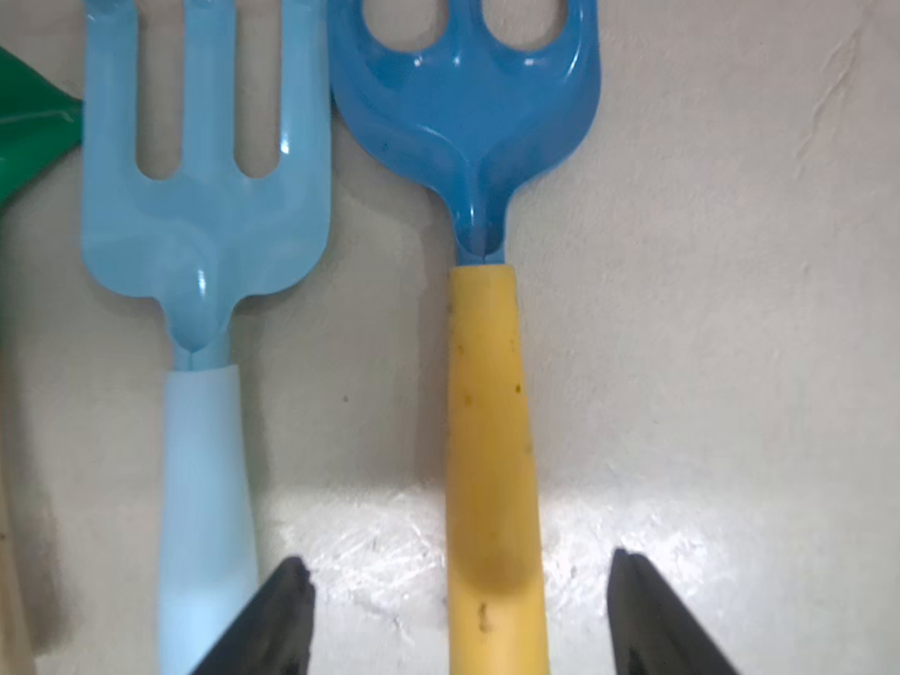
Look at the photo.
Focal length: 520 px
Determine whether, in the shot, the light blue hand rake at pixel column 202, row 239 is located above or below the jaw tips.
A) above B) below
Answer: A)
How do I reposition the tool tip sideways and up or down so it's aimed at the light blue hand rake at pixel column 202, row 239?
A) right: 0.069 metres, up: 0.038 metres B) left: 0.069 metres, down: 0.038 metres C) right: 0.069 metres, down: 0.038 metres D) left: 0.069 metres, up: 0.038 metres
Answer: D)
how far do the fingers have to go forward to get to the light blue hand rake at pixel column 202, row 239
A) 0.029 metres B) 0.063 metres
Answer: B)
